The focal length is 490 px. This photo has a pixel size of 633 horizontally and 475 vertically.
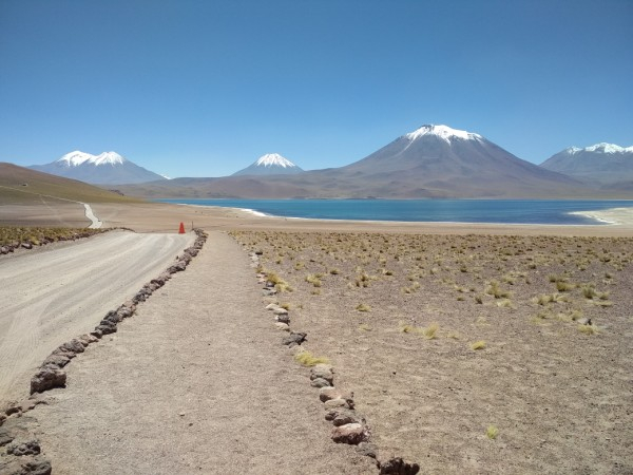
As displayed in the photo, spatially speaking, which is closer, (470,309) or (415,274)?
(470,309)

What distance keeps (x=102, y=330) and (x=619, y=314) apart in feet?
40.7

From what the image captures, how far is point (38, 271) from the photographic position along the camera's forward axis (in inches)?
654

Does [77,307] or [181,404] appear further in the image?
[77,307]

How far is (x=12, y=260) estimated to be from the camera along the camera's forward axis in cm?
1970

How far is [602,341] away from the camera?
1014 centimetres

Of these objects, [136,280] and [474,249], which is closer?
[136,280]

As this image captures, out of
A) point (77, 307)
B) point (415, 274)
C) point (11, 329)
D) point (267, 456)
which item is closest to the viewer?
point (267, 456)

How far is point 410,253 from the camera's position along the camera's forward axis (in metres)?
26.6

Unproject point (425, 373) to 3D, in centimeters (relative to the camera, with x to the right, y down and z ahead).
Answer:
(178, 221, 800)

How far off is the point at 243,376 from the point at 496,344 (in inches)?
208

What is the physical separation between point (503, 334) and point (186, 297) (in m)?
8.06

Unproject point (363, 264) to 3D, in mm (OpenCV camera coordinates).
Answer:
(2122, 1216, 22188)

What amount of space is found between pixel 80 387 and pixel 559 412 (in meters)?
6.47

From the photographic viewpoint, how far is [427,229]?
54438mm

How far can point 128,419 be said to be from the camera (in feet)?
18.9

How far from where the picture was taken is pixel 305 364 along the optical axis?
800cm

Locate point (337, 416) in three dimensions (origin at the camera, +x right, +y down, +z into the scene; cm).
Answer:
(24, 211, 580)

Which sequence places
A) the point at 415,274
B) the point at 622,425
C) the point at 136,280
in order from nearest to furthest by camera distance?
1. the point at 622,425
2. the point at 136,280
3. the point at 415,274

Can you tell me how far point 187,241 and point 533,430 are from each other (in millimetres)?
27882

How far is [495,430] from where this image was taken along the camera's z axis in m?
5.79

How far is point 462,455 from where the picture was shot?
17.5ft

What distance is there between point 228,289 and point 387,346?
651 cm
